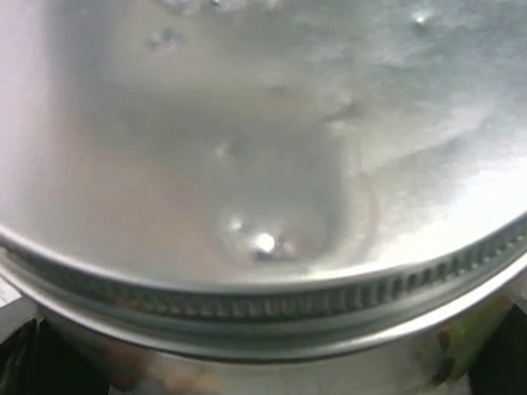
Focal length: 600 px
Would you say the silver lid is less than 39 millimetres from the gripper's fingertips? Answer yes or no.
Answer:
no
